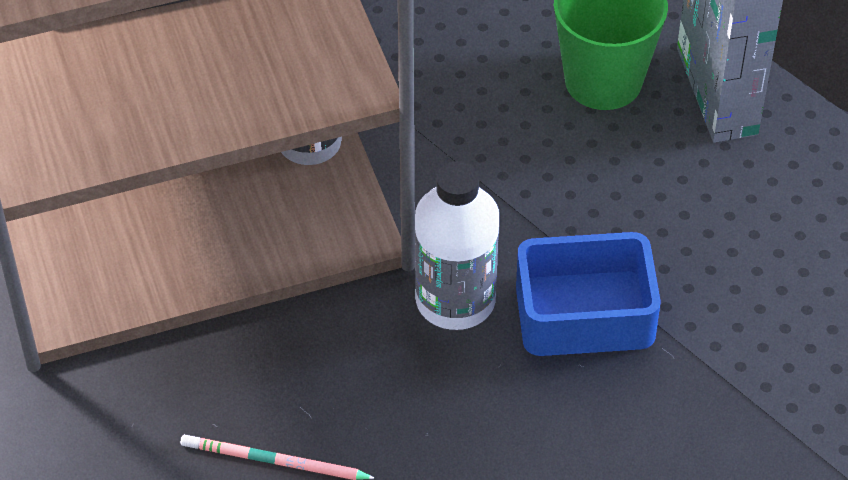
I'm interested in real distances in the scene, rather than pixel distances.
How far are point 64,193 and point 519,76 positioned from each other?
45.6 centimetres

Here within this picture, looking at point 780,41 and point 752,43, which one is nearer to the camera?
point 752,43

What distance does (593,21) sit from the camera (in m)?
1.802

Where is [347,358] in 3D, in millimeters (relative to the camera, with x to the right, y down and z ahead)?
(-56, 87, 1646)

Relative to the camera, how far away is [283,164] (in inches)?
68.54

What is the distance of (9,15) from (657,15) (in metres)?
0.585

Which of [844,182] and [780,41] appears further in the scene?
[780,41]

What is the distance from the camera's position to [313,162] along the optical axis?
5.705 ft

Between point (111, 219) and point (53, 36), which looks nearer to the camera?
point (53, 36)

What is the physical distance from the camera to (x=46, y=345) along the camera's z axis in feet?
5.369

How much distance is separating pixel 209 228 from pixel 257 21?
18.5cm

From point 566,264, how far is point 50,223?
395 millimetres

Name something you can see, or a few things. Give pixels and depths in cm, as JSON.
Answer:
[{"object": "pen", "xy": [273, 458], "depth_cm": 158.5}, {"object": "tray", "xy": [587, 293], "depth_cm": 167.7}]

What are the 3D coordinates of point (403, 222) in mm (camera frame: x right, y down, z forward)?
(-15, -13, 1649)

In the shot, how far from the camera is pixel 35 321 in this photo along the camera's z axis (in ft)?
5.412

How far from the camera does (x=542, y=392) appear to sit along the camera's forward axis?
5.341ft

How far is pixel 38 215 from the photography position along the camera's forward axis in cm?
171.0

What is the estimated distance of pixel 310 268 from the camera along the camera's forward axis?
1.679m
